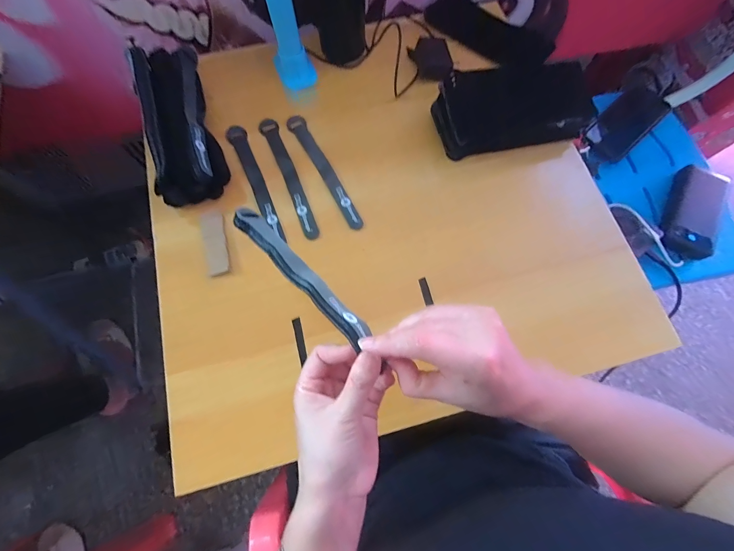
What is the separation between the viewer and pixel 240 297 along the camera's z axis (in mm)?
433

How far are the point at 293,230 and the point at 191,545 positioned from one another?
2.582 feet

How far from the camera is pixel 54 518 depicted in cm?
75.6

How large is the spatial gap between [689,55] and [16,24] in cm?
148.8

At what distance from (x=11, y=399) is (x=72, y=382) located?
0.353 ft

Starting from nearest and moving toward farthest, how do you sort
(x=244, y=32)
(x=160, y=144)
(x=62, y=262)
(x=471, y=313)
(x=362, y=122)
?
(x=471, y=313) < (x=160, y=144) < (x=362, y=122) < (x=244, y=32) < (x=62, y=262)

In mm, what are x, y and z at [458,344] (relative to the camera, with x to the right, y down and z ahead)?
(56, 43, 199)

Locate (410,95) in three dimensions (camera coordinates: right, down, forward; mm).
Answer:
(67, -277, 498)

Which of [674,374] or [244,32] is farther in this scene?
[674,374]

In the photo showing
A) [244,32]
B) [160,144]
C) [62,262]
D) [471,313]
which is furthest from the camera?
[62,262]

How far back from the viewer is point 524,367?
221mm

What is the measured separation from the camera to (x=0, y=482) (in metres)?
0.71

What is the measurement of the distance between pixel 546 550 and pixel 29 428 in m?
1.09

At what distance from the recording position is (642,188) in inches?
21.84

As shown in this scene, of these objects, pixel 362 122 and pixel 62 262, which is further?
pixel 62 262

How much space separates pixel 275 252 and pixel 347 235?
5.89 inches

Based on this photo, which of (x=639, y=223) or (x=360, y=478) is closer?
(x=360, y=478)

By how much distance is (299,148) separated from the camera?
1.527 feet

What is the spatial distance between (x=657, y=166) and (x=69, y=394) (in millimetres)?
1410

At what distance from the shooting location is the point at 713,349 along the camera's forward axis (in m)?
0.97

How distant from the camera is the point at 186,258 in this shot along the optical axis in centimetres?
42.4

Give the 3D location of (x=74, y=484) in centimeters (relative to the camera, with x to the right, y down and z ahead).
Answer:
(-71.1, 50.6, 78.2)

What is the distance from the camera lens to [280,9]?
0.44 metres
